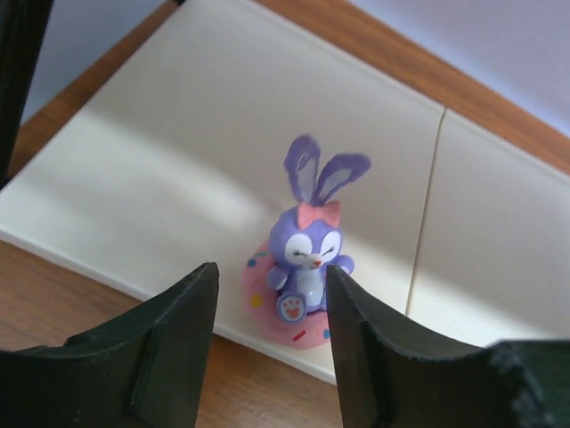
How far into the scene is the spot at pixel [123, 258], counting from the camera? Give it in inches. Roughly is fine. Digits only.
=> 7
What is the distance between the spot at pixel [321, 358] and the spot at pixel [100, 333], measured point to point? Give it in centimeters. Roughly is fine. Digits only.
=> 14
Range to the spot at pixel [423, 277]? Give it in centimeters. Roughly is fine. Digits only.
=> 23
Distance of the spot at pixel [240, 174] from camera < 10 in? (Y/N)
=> Y
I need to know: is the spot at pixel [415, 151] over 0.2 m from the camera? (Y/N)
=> Y
